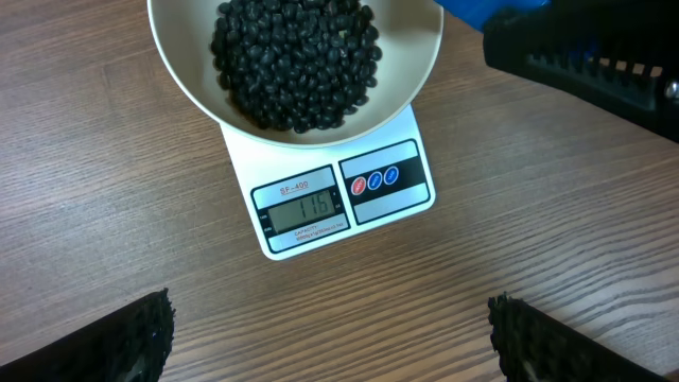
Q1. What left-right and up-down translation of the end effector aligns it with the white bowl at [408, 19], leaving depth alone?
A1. Right: 1.8 in / up: 2.9 in

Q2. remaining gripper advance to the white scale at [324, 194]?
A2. 7.1 in

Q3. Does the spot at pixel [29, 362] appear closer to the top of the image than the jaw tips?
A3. No

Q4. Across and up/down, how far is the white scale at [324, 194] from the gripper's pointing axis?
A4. Left: 0.5 in / down: 2.1 in

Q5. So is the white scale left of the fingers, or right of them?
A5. Left

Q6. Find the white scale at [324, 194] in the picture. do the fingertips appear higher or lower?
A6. Lower

